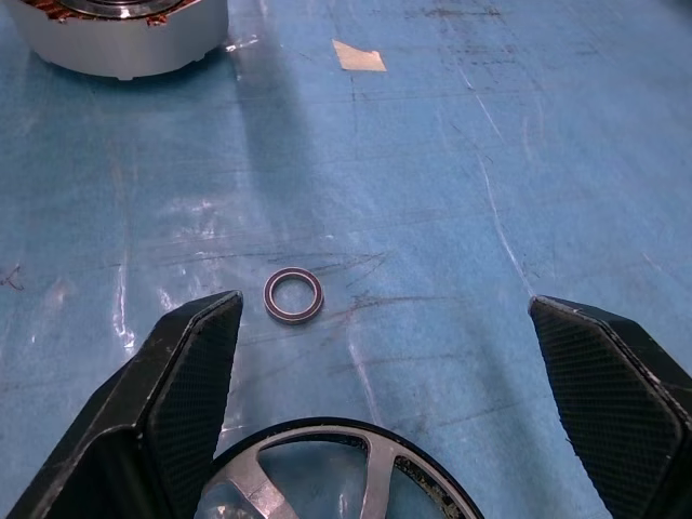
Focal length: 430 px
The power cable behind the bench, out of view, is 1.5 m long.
**Question:** Depth reading at the spoked rotor @ (377, 476)? Report lengths in cm. Don't use digits.
**Answer:** Eleven centimetres

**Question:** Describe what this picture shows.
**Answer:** Two black gripper fingers reach over a scuffed blue surface holding a small ring, a spoked metal part, a scrap of tan material and a round silver part with copper-coloured windings.

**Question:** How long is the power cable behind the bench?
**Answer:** The power cable is 1.5 m long.

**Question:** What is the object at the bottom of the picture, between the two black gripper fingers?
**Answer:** A metal spoked wheel-like part

**Question:** Need the farther of pixel (227, 98) and pixel (93, 345) from the camera.
**Answer:** Pixel (227, 98)

